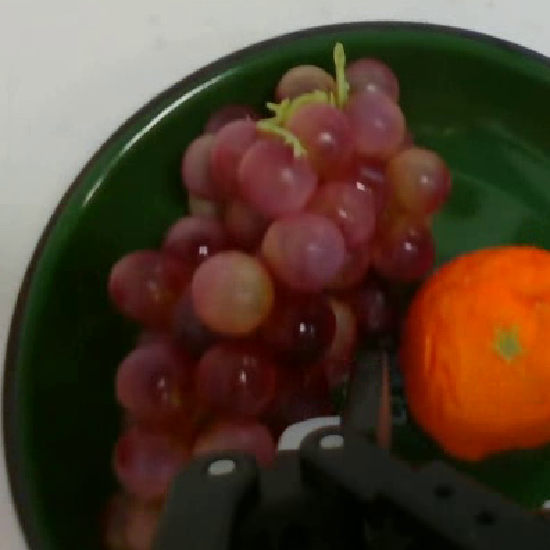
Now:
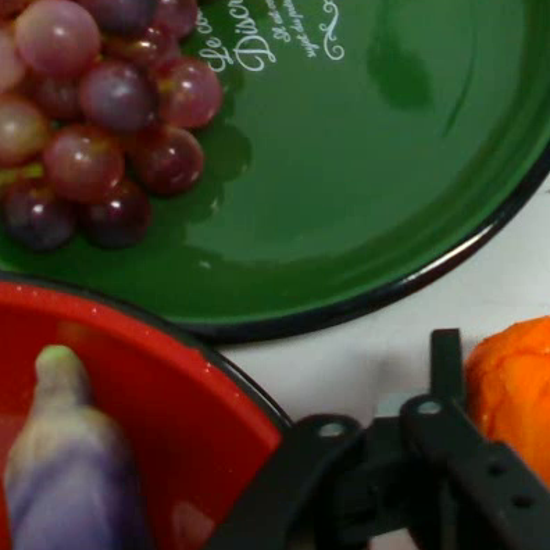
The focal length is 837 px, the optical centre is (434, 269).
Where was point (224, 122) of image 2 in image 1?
hidden
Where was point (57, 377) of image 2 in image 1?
out of view
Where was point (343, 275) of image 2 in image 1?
out of view
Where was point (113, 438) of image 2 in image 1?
out of view
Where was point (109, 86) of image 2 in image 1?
hidden
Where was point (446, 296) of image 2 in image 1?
out of view
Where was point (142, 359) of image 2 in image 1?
out of view
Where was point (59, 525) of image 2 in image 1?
out of view
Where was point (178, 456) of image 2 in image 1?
out of view
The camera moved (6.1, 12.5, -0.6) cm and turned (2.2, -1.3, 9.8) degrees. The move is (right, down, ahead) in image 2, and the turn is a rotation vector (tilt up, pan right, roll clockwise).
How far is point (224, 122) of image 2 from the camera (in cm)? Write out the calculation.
Match in image 1: hidden, so can't triangulate
Estimated depth ~ 26.9 cm
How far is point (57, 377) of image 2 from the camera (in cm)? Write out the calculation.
Match in image 1: out of view, so can't triangulate
Estimated depth ~ 22.0 cm
